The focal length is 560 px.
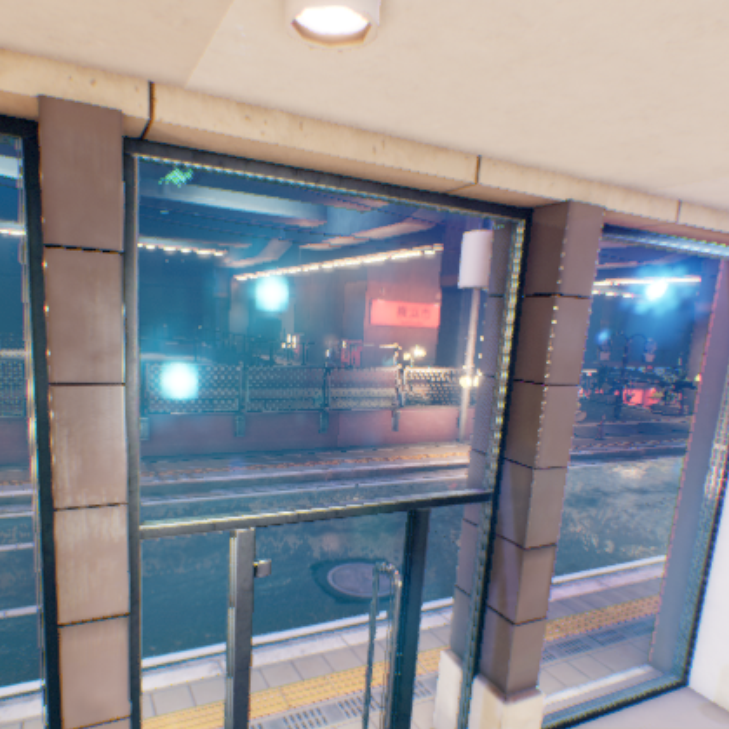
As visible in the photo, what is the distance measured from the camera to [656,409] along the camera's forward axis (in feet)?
83.8

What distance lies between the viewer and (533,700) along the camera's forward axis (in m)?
3.94

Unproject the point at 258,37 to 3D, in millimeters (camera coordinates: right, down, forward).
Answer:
(-377, -1113, 2052)

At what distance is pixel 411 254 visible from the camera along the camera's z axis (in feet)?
78.6

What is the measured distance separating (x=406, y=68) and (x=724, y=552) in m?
5.38

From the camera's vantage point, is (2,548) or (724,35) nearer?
(724,35)

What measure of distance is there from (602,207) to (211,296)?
55575 millimetres

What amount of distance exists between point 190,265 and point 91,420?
5607 centimetres

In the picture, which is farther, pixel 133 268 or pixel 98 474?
pixel 133 268

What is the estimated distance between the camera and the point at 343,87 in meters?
2.45

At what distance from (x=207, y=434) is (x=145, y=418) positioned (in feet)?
5.07

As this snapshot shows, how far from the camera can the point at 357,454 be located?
47.7ft

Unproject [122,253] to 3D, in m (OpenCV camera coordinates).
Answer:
(-1.08, -0.48, 2.47)

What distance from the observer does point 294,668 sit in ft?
17.1

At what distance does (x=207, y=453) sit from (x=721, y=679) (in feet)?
35.9

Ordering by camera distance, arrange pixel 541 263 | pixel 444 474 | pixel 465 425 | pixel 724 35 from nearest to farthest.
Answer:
pixel 724 35
pixel 541 263
pixel 444 474
pixel 465 425

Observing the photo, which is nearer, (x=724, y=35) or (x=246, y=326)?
(x=724, y=35)

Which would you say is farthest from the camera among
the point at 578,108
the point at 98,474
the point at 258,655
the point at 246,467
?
the point at 246,467

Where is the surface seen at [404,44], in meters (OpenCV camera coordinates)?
(0.13, -1.08, 2.07)

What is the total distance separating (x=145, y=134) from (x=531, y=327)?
256cm

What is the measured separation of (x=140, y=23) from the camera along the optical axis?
6.50ft

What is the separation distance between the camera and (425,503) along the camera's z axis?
3713 millimetres

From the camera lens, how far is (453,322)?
63.1 feet
